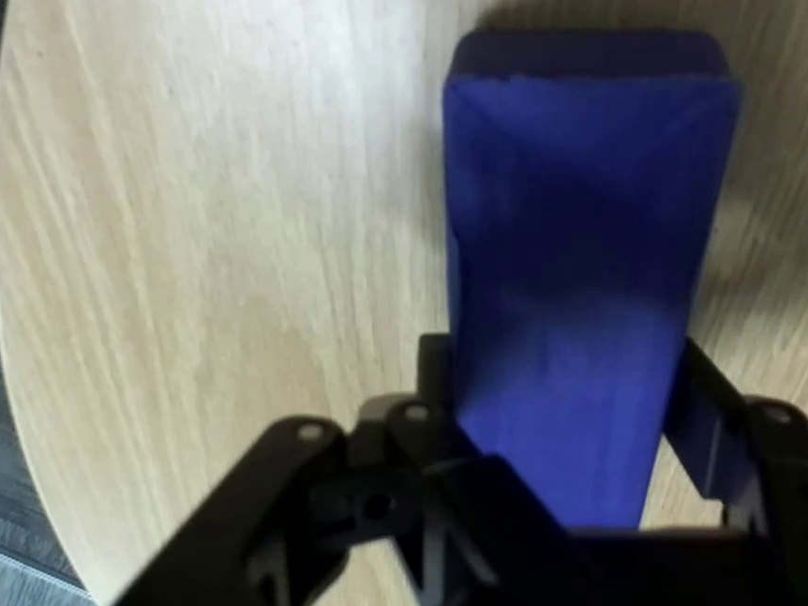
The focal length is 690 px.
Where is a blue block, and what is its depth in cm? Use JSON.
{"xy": [586, 197], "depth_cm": 12.7}
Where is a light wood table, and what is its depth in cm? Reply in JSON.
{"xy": [216, 271], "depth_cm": 19.6}
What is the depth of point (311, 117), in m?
0.165
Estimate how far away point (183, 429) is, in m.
0.237
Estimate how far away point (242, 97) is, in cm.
16.5
